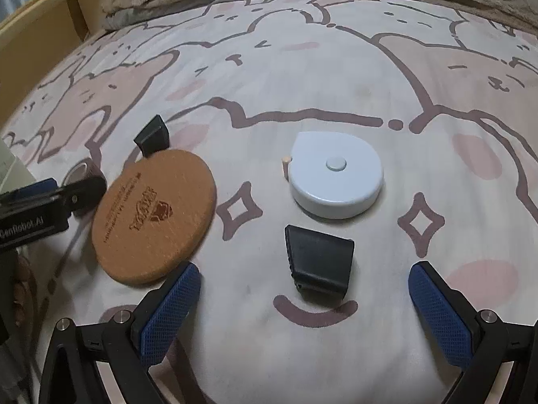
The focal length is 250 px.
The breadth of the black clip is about 1.0 in.
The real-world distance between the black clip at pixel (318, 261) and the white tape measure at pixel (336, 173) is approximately 2.0 in.
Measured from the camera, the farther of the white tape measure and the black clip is the white tape measure.
